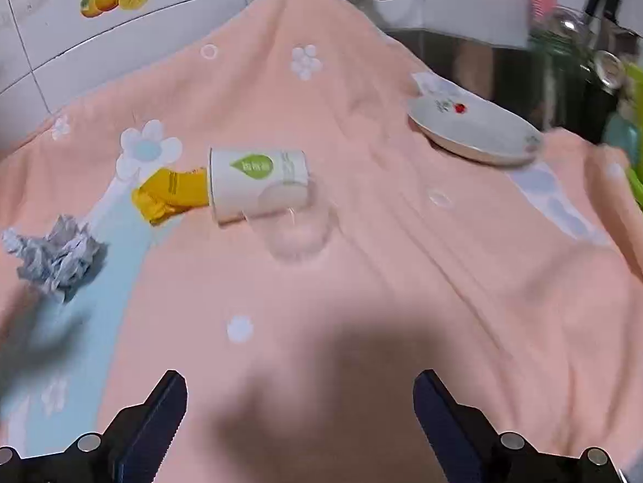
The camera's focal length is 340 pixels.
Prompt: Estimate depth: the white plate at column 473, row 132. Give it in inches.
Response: 14 in.

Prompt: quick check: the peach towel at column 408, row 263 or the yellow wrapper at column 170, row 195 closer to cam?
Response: The peach towel.

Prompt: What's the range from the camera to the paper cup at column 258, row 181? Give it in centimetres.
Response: 26 cm.

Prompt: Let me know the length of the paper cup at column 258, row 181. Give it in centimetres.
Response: 8 cm.

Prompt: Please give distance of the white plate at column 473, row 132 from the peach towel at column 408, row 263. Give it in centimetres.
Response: 27 cm.

